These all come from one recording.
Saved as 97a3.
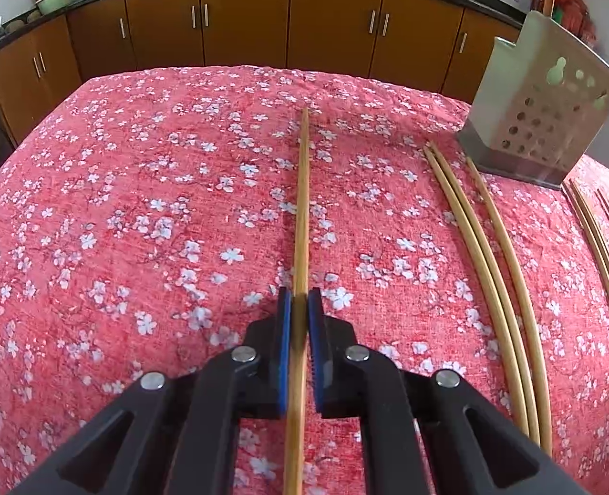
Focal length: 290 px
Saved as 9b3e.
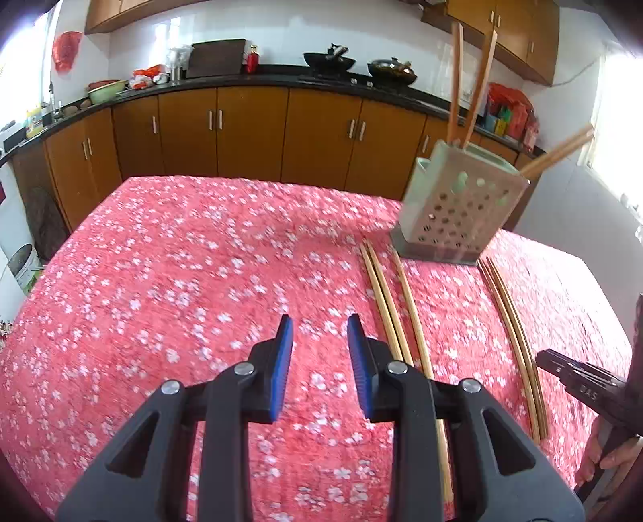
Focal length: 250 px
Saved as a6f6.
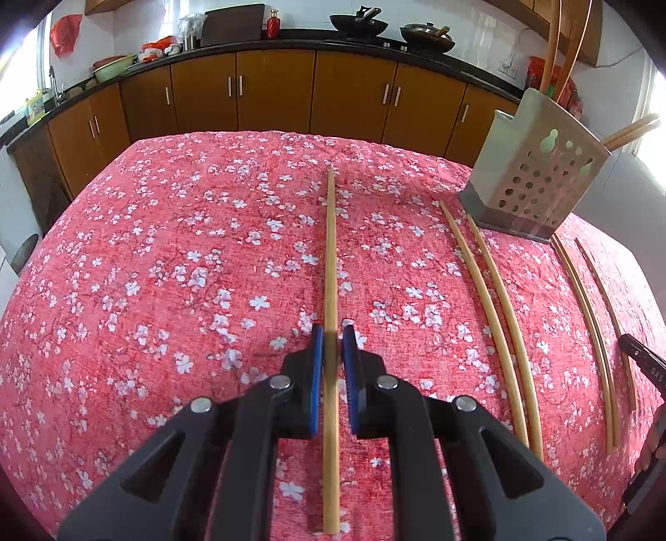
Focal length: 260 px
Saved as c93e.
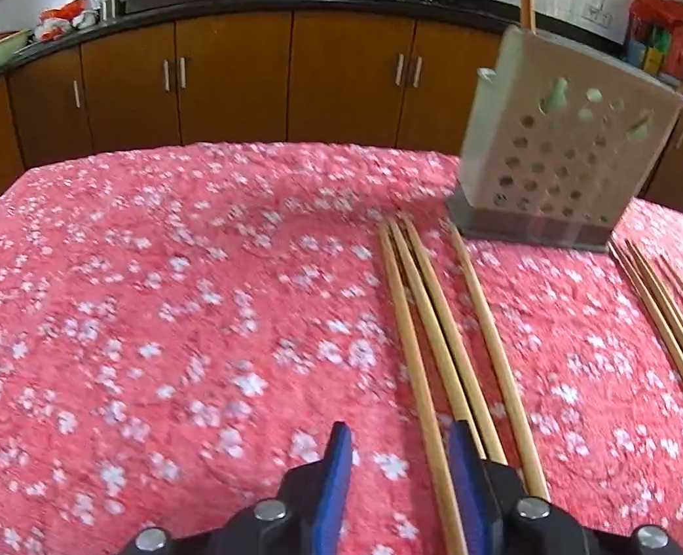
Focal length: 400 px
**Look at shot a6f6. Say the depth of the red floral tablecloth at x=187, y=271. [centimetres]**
15

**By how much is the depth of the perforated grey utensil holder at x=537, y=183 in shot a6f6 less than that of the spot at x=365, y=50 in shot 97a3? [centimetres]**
89

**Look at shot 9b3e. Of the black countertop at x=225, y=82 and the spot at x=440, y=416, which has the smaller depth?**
spot at x=440, y=416

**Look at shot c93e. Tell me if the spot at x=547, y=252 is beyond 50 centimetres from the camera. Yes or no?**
No

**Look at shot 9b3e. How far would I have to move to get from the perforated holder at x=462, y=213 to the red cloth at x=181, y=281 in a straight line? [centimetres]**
30

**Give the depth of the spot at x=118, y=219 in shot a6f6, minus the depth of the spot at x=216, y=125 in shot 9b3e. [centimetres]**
-95

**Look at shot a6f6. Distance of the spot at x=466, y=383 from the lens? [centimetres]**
12

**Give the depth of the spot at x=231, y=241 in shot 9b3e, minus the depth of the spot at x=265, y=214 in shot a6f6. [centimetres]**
7

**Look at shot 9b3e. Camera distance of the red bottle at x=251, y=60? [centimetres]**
122

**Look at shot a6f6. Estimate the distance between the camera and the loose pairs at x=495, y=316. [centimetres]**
15

